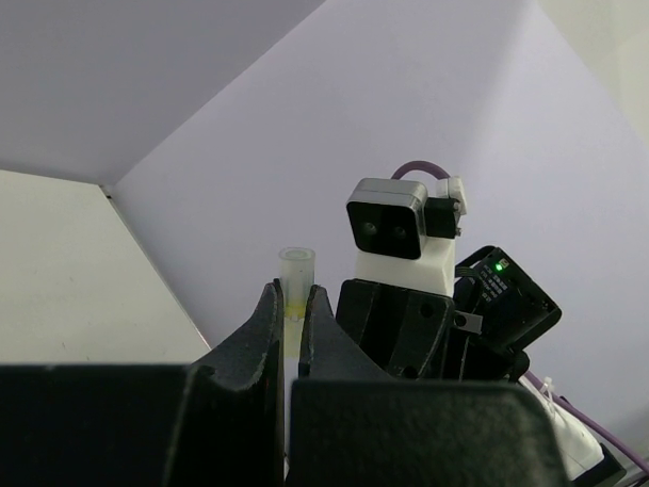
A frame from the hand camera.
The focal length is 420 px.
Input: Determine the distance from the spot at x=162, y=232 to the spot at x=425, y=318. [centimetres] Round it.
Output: 77 cm
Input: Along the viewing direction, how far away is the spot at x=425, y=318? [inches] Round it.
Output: 8 in
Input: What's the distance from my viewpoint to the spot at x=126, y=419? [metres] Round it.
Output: 0.03 m
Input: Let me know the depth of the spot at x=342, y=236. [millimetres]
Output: 811 mm
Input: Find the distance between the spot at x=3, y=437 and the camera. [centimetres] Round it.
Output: 3 cm
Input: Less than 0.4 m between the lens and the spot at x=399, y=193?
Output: yep
